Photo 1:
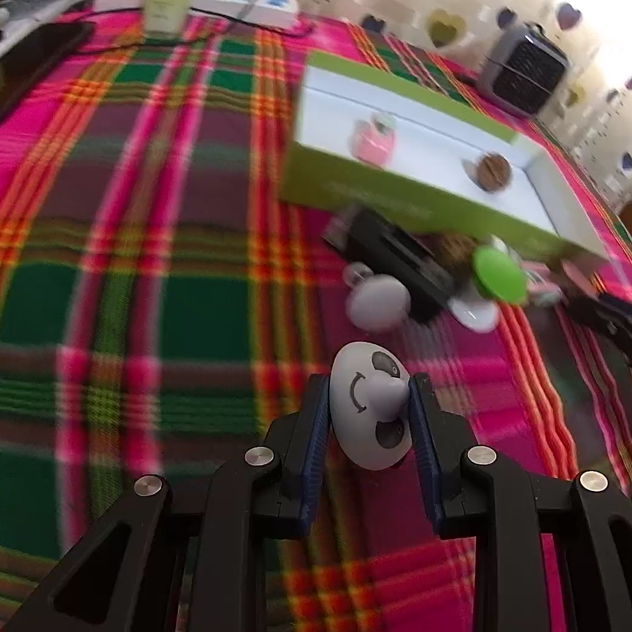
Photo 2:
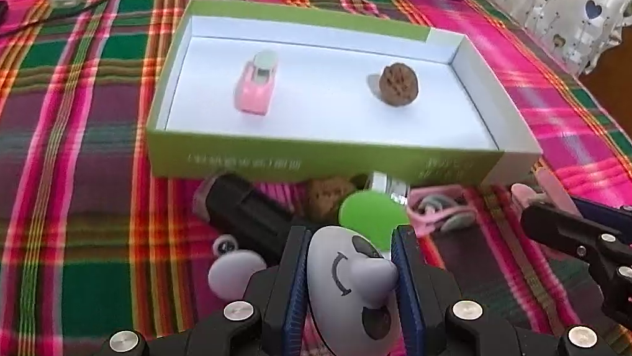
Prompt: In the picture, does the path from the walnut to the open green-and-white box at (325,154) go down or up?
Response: Down

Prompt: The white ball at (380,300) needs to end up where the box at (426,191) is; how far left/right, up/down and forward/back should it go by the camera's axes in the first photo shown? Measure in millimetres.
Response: 25 millimetres right / 55 millimetres up / 36 millimetres forward

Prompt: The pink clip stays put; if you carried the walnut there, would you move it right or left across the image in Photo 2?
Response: Left

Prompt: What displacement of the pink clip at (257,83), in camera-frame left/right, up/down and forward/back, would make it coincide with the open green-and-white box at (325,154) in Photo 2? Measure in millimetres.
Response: 44 millimetres right / 42 millimetres down / 33 millimetres back

